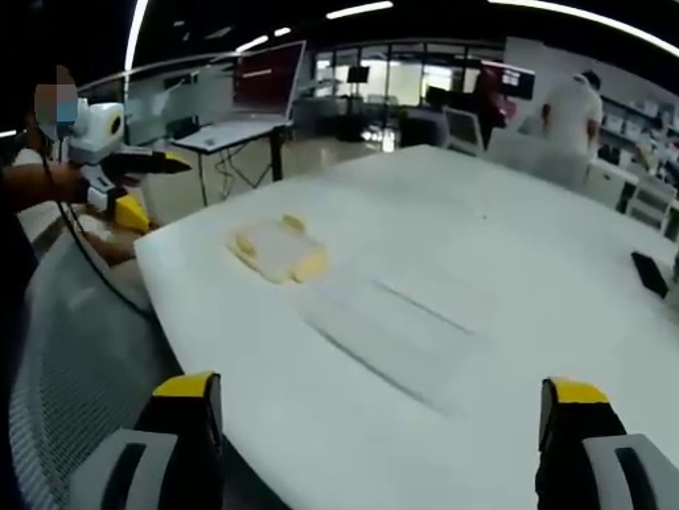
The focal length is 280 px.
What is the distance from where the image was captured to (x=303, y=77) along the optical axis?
4834 millimetres

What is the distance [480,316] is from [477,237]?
21.0 centimetres

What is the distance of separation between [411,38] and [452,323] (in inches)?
211.86

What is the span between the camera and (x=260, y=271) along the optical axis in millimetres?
397

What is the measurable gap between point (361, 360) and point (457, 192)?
0.556m

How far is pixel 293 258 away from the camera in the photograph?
42.3 centimetres

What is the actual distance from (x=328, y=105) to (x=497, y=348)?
5.433 meters

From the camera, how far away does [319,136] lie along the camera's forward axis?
15.981 feet

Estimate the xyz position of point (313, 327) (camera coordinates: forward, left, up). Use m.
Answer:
(0.311, 0.030, -0.081)

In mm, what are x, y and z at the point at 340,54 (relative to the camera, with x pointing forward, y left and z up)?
(4468, 121, 3911)

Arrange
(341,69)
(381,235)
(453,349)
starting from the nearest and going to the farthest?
(453,349) < (381,235) < (341,69)

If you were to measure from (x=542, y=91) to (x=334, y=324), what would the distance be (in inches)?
213.96

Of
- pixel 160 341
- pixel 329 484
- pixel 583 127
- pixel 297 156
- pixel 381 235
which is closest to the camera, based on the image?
pixel 329 484

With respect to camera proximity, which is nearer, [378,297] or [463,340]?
[463,340]

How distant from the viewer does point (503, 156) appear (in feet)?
3.189

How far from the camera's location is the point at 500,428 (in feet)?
0.614

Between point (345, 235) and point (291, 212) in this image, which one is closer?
point (345, 235)

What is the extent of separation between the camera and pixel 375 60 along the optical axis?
13.929 feet

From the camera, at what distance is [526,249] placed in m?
0.434

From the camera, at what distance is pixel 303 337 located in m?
0.297

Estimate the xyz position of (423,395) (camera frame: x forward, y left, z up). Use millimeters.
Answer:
(230, -75, -133)

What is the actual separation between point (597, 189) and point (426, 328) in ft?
10.678
